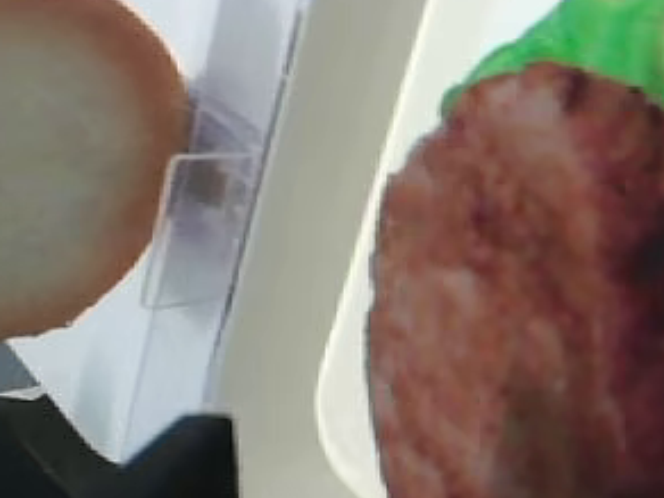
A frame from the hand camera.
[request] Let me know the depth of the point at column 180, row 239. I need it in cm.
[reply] 29.7
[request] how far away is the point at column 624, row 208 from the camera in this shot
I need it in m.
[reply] 0.107
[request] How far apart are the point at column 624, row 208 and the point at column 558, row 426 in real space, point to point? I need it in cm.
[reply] 2.3
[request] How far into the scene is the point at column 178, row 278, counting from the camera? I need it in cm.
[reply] 29.9
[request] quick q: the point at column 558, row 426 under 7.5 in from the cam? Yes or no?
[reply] yes
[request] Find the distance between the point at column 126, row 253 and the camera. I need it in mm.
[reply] 300
